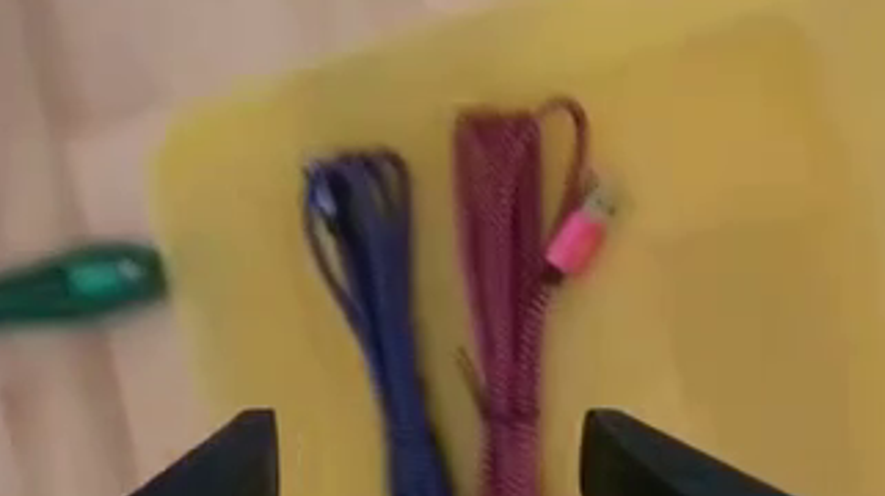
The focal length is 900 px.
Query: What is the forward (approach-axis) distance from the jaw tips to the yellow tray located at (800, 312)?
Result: 133 millimeters
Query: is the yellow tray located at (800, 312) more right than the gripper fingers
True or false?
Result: true
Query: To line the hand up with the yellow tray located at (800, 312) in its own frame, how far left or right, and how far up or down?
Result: right: 112 millimeters; down: 36 millimeters
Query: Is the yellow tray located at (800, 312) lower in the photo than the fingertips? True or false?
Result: false
